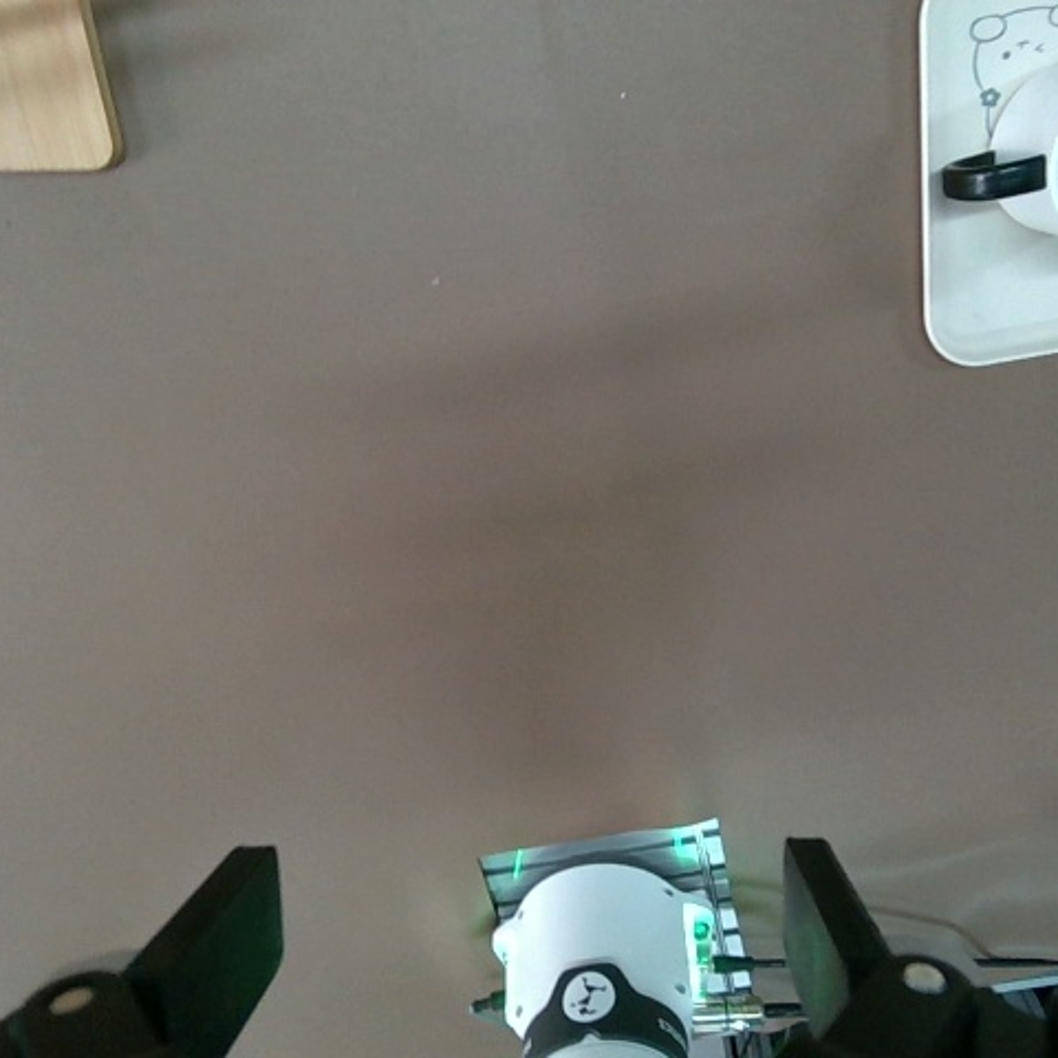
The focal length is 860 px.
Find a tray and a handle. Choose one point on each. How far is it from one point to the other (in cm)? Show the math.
Tray: pixel (1012, 292), depth ≈ 49.8 cm
Handle: pixel (977, 177), depth ≈ 41.1 cm
Offset across the image ≈ 6.7 cm
Depth offset = 49.8 − 41.1 = 8.7 cm
Straight-line distance = √(offset across the image² + depth offset²) = √(6.7² + 8.7²) = 11.0 cm
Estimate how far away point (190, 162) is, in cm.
46.2
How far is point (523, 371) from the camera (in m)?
0.52
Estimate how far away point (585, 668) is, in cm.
60.7
